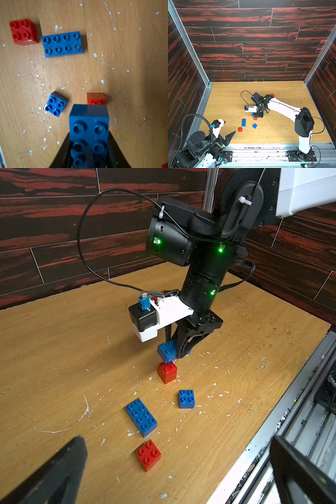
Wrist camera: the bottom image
**What is the distance that the fingertips are from the small red brick at (167, 372), in cm? Format: JSON**
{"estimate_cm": 32.4}

